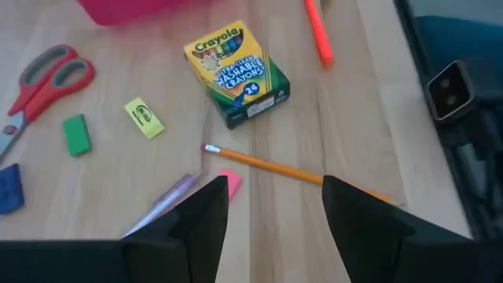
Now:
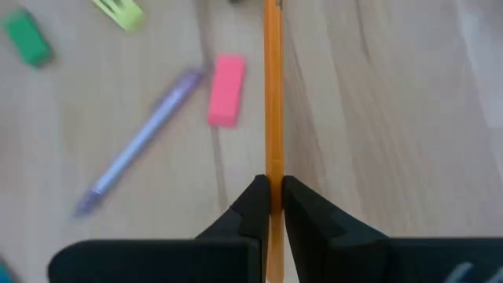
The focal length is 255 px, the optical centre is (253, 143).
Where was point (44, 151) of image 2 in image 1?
[62, 225]
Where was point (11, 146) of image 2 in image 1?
[38, 217]
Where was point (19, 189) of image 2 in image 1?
hidden
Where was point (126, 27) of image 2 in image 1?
[149, 137]
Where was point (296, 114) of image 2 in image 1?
[265, 222]
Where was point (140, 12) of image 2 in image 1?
[161, 127]
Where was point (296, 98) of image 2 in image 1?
[267, 209]
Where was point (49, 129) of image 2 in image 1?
[71, 207]
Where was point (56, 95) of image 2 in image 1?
[84, 180]
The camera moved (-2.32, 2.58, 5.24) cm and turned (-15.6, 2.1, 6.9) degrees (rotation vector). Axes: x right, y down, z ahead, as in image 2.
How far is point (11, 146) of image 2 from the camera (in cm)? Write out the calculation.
Match in image 1: (38, 217)
Lens distortion: small
Corrected for the turn = (38, 217) rotated by (15.6, -2.1, -6.9) degrees = (40, 172)
Shift in x = 40 − 11 = 29 px
Pixels from centre = 40 − 253 = -213 px
Depth = (focal length × move right − pixels from centre × move ahead) / shift = (255 × (-2.32) − (-213) × 5.24) / 29 = (-591.6 − (-1116.12)) / 29 = 524.52 / 29 = 18.1 cm
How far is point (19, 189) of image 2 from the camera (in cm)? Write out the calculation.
Match in image 1: hidden, so can't triangulate
Depth by eye ≈ 18.0 cm
